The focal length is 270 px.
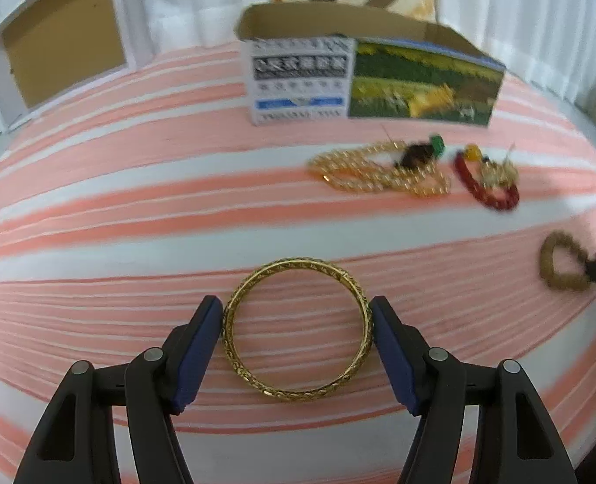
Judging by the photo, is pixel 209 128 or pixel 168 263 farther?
pixel 209 128

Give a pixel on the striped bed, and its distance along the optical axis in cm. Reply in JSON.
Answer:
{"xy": [78, 213], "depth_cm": 16.3}

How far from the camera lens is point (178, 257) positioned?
142 millimetres

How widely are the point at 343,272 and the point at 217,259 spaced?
0.067 m

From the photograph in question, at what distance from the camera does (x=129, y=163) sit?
19.6cm

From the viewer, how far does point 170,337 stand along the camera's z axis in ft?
0.274

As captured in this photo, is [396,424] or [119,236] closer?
[396,424]

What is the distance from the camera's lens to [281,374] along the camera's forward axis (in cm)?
10.7

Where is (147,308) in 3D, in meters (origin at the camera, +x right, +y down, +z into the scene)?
(-0.079, 0.036, 0.123)

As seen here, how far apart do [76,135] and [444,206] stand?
1.380ft

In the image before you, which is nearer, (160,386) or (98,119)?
(160,386)

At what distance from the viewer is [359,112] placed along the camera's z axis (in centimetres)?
22.3

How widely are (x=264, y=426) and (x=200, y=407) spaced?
0.095 feet

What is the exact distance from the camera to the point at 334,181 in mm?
175

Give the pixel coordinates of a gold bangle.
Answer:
(297, 330)

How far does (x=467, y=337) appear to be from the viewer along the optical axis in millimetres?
112

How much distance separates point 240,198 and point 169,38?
55.3cm

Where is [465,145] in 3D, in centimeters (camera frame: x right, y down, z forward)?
(16.5, -9.3, 21.5)

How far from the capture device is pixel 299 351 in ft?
0.371
